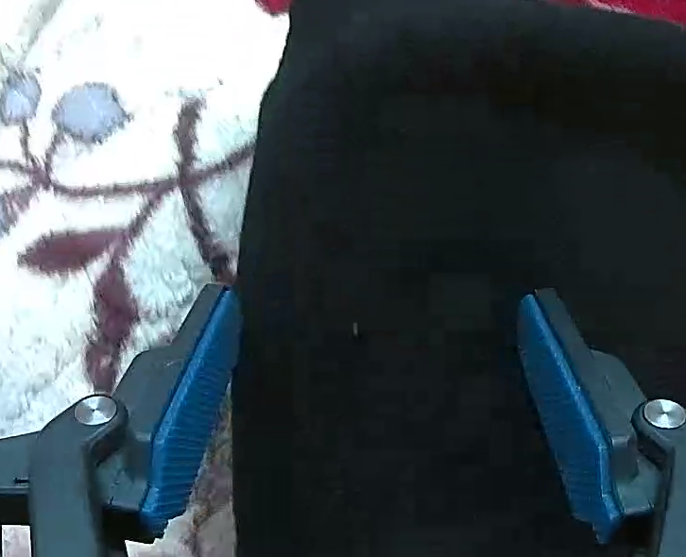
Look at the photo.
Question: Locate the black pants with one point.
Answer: (555, 188)

